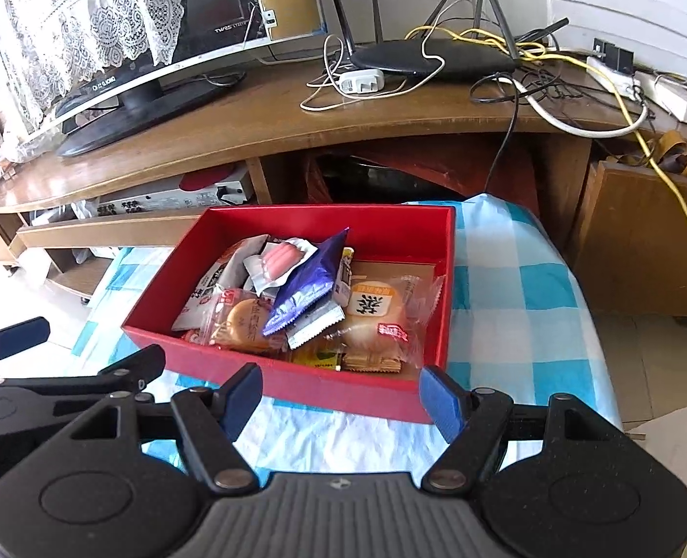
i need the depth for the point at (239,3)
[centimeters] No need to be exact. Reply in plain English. The camera sees the point at (239,3) at a depth of 42 centimetres.
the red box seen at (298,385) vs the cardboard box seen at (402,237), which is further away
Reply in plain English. From the camera's viewpoint, the farther of the red box seen at (298,385) and the cardboard box seen at (402,237) is the cardboard box.
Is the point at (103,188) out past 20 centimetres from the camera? Yep
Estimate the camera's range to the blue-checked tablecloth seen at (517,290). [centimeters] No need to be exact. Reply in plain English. The image puts the blue-checked tablecloth seen at (517,290) at a depth of 33 centimetres.
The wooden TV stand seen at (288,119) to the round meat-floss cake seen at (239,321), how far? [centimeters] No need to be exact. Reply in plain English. A string stretched from the wooden TV stand seen at (288,119) to the round meat-floss cake seen at (239,321) would measure 25 centimetres.
